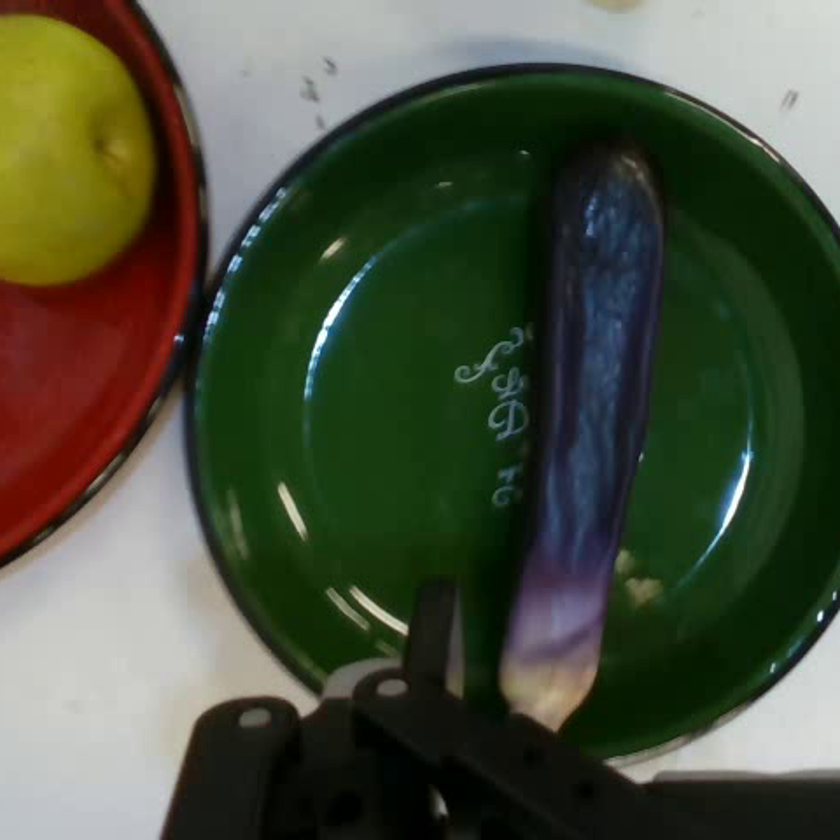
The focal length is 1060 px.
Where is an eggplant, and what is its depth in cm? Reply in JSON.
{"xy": [602, 301], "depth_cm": 33.7}
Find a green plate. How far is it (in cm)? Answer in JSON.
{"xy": [361, 403], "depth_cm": 36.5}
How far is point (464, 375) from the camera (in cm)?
36.8
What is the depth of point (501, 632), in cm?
35.5
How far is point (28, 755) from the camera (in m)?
0.352
